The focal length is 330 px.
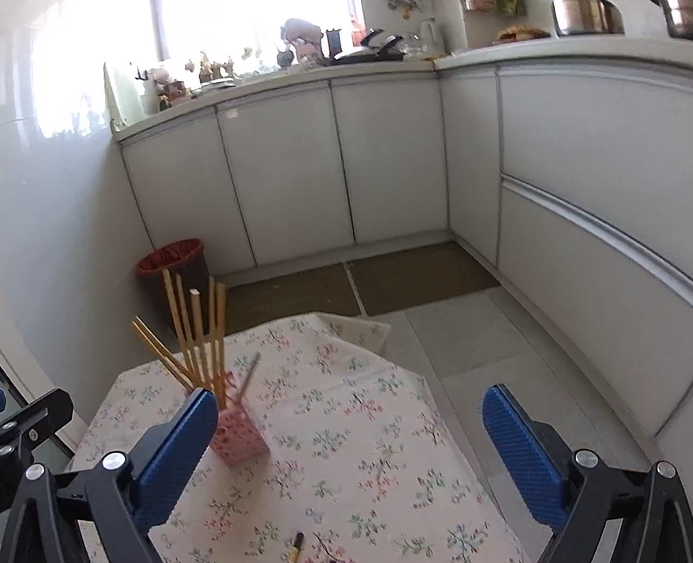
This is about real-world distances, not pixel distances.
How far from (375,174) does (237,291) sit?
72.2 centimetres

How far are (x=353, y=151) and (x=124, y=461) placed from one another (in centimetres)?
119.4

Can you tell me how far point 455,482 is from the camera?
12.39 inches

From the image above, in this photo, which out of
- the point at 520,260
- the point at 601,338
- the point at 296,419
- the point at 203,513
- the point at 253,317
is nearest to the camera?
the point at 203,513

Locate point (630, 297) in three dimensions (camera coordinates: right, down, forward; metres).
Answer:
(0.548, 0.021, 0.459)

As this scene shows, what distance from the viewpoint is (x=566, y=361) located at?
2.404 feet

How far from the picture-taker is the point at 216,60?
4.416 ft

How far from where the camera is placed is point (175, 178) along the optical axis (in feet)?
3.48

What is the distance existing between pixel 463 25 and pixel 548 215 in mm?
1104

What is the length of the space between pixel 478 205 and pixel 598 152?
57.8cm

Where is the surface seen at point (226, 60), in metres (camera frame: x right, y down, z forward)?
(-0.623, -1.158, 1.352)

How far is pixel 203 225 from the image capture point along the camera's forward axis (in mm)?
1173

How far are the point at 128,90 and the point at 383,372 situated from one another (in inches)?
55.86

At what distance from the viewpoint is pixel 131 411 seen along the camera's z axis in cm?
47.2

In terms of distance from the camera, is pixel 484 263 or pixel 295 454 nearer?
pixel 295 454

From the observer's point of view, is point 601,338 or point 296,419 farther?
point 601,338

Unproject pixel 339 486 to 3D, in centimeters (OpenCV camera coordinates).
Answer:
(-0.9, 24.3, 33.7)

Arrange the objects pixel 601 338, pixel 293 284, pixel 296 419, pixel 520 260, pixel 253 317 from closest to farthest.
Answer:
pixel 296 419
pixel 601 338
pixel 520 260
pixel 253 317
pixel 293 284

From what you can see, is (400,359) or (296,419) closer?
(296,419)

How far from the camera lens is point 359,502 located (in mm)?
315

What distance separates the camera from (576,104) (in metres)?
0.47

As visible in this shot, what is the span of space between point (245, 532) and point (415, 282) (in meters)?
1.00

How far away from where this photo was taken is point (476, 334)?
89.4 cm
